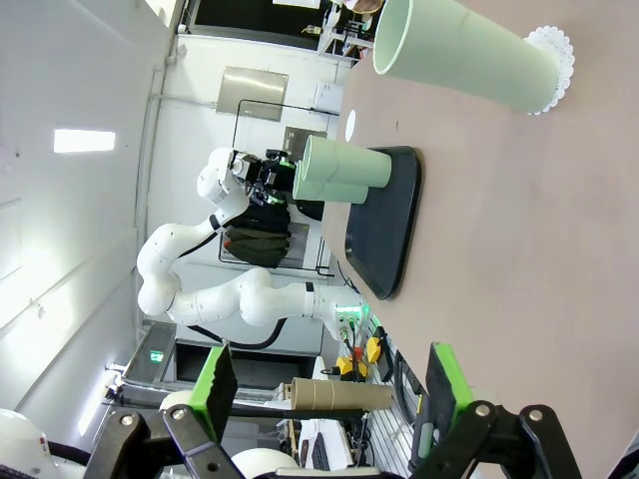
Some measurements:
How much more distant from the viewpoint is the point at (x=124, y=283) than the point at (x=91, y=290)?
roughly 2.7 feet
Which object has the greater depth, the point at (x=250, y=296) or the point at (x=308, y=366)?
the point at (x=308, y=366)
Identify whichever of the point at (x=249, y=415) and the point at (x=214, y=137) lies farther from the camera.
the point at (x=214, y=137)
